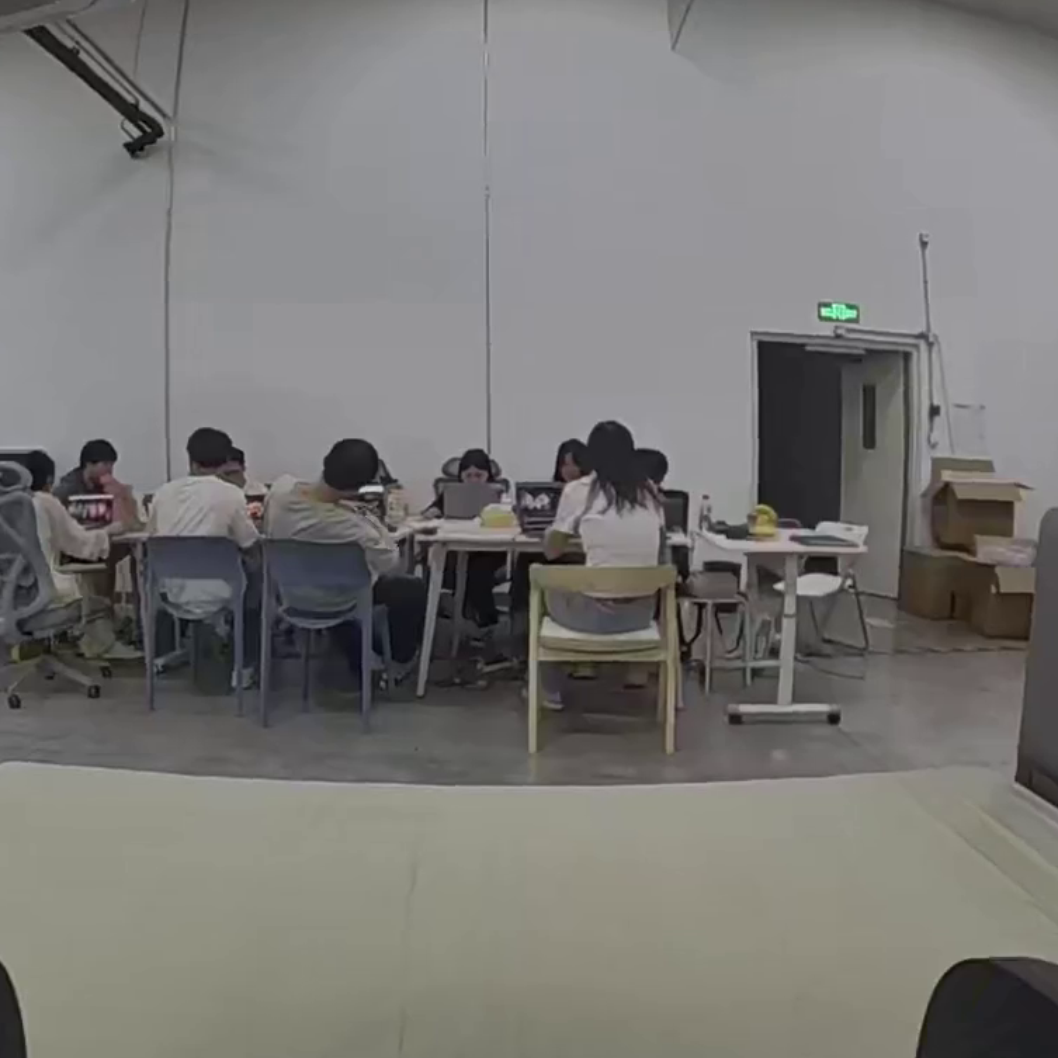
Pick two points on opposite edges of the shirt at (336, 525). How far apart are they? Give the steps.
Real span ≈ 55.7 cm
Edges: (267, 500), (398, 549)
Apparent span = √((398 − 267)² + (549 − 500)²) = 140 px
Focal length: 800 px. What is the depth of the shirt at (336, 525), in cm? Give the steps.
Depth = focal length × real span ÷ apparent span = 800 × 55.7 ÷ 140 = 318.3 cm
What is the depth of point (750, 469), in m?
5.98
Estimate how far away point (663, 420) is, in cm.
594.6
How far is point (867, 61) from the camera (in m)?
5.45
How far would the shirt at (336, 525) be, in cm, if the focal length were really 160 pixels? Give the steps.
Depth = focal length × real span ÷ apparent span = 160 × 55.7 ÷ 140 = 63.7 cm
